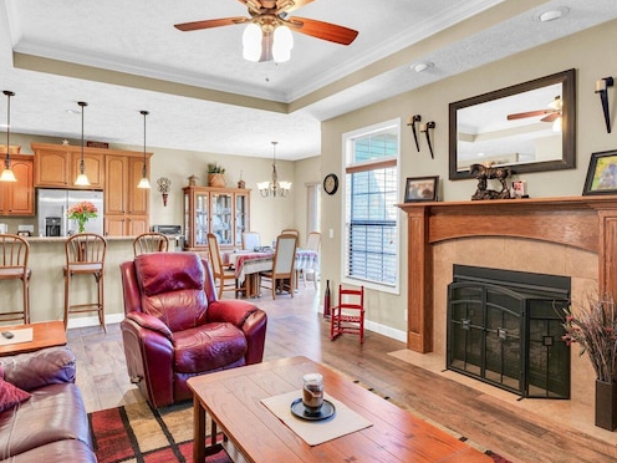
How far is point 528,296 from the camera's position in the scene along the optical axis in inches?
122

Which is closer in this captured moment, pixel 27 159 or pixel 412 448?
pixel 412 448

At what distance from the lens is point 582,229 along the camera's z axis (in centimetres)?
287

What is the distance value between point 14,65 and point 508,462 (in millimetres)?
4751

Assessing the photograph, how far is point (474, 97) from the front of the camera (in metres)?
3.61

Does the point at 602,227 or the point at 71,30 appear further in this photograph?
the point at 71,30

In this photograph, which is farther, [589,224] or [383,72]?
[383,72]

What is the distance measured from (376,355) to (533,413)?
1368mm

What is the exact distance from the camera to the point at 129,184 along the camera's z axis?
6.79 metres

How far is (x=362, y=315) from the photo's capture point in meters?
4.33

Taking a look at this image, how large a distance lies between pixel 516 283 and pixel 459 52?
6.17 feet

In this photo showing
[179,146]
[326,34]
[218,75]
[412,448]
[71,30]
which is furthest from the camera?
[179,146]

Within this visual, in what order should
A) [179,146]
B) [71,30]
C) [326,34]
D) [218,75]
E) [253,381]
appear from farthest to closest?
[179,146], [218,75], [71,30], [326,34], [253,381]

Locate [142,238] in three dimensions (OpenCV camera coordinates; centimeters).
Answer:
(-201, 8, 479)

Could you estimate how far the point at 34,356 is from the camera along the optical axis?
1.97 metres

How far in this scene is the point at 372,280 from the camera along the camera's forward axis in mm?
4764

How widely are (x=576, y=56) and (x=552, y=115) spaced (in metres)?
0.41

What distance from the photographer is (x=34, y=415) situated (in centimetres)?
163

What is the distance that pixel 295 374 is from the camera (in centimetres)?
227

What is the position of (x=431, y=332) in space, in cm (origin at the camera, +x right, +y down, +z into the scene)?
(115, 95, 396)

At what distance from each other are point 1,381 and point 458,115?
3778mm

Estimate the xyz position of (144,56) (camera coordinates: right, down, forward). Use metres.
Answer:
(-1.59, -1.70, 3.81)

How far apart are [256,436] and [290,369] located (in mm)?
715
